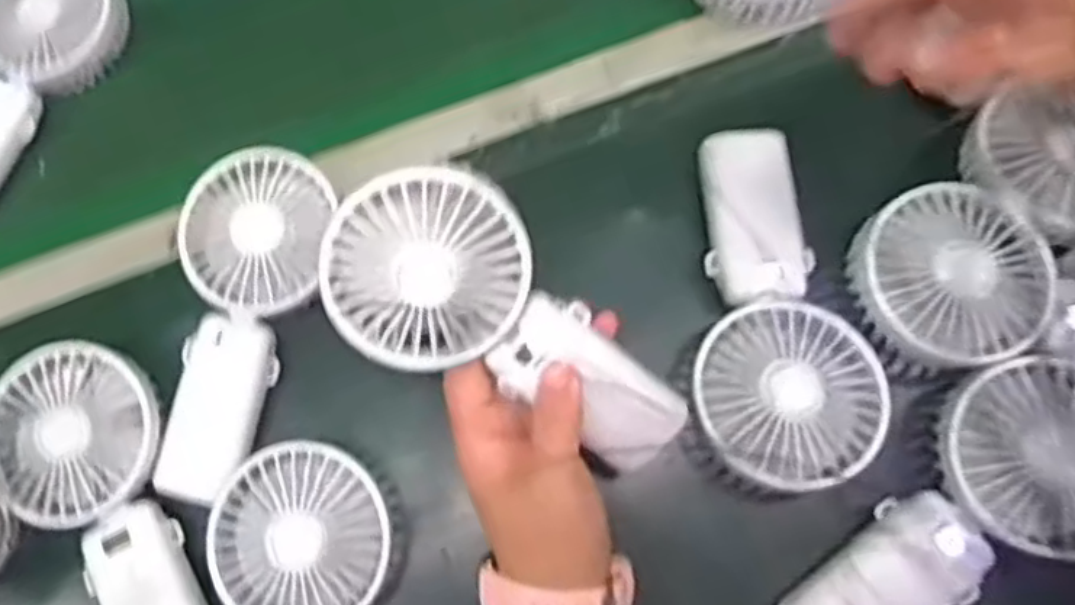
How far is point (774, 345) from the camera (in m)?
0.440
